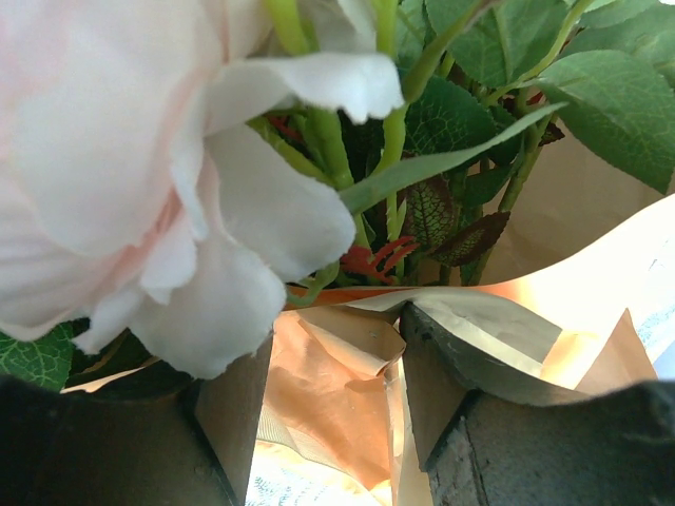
Which one is less deep in the scene, the surface at (x=32, y=468) or the surface at (x=551, y=391)?
The surface at (x=32, y=468).
Looking at this photo, what's the depth of the surface at (x=614, y=139)?
10.2 centimetres.
Say the depth of the surface at (x=141, y=287).
6.2 centimetres.
So is the surface at (x=498, y=219) further from the camera than 28 centimetres, would you say?
No.
